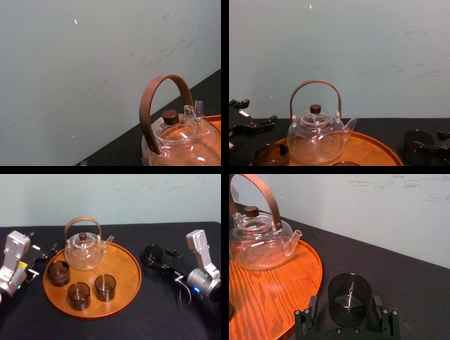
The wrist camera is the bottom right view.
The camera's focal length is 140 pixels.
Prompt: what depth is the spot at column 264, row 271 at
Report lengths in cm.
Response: 30.8 centimeters.

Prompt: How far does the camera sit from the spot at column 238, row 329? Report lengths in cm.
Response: 20.6 centimeters.

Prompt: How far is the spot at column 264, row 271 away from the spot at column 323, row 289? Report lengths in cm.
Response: 14.5 centimeters.

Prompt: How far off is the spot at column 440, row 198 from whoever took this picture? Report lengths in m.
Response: 0.288 meters.

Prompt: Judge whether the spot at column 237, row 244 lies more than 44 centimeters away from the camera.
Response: No.

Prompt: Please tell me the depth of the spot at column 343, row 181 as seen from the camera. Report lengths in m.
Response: 0.367 meters.

